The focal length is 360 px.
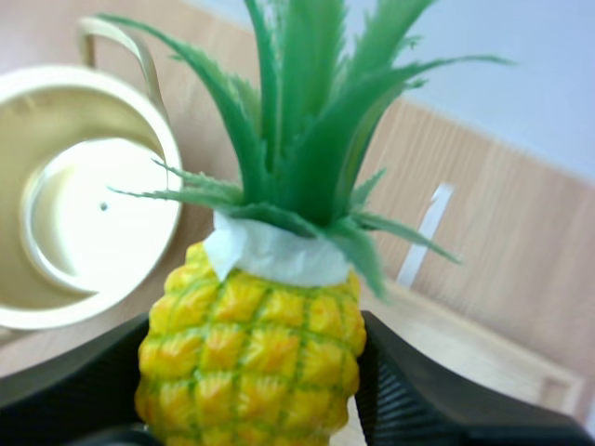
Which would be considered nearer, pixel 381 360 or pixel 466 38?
pixel 381 360

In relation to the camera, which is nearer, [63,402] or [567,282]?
[63,402]

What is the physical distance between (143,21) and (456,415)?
0.384m

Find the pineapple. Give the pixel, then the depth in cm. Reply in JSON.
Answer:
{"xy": [252, 353], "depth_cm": 8.2}

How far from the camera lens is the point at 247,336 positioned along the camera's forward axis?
0.084 meters

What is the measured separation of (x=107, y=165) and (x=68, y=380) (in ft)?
0.854

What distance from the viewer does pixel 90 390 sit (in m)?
0.080

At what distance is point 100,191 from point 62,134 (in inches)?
1.97

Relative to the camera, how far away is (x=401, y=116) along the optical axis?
0.305 meters

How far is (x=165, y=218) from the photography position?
217 mm

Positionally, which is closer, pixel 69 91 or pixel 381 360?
pixel 381 360

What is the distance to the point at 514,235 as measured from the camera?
0.284m

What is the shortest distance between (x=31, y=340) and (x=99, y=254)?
83 mm

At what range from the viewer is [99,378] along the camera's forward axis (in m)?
0.083

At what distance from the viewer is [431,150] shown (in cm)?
29.9

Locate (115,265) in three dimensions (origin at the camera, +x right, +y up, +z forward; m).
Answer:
(-0.145, -0.030, 0.283)

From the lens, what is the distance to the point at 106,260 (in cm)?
28.3

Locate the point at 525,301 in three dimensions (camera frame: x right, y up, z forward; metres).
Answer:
(0.174, -0.058, 0.275)
